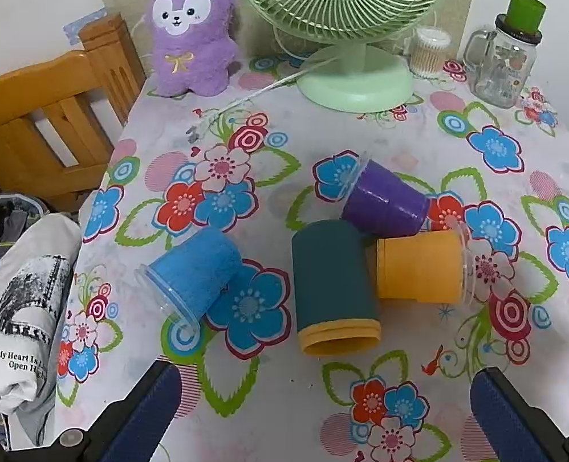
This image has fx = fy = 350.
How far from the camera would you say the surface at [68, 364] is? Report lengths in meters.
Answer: 0.306m.
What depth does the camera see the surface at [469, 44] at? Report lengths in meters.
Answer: 0.486m.
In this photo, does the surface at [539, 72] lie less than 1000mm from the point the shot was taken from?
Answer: Yes.
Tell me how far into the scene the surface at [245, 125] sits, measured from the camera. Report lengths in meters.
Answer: 0.458m.
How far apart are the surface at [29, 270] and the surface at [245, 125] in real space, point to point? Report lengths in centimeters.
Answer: 44.4cm.
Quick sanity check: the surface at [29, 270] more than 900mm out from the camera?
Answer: No.
